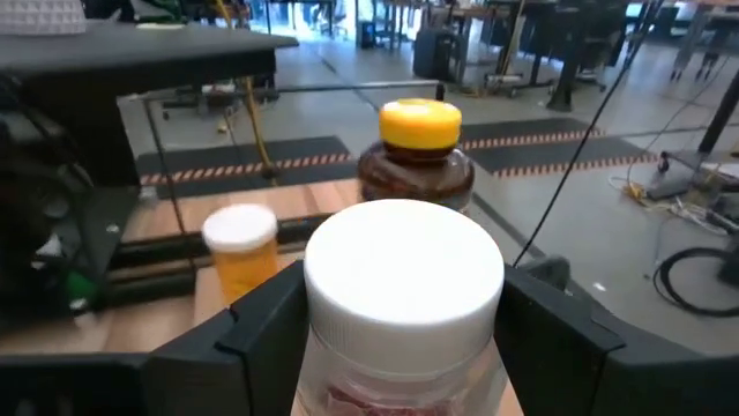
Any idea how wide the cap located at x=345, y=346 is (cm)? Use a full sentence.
The breadth of the cap located at x=345, y=346 is about 4.4 centimeters.
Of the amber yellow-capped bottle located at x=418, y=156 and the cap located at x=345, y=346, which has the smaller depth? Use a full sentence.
Looking at the amber yellow-capped bottle located at x=418, y=156 and the cap located at x=345, y=346, the camera sits closer to the cap.
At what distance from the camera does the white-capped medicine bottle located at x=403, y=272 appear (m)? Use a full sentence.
The white-capped medicine bottle located at x=403, y=272 has a depth from the camera of 0.087 meters.
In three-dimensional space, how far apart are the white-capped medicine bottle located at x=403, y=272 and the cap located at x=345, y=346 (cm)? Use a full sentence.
The white-capped medicine bottle located at x=403, y=272 and the cap located at x=345, y=346 are 2.1 centimeters apart.
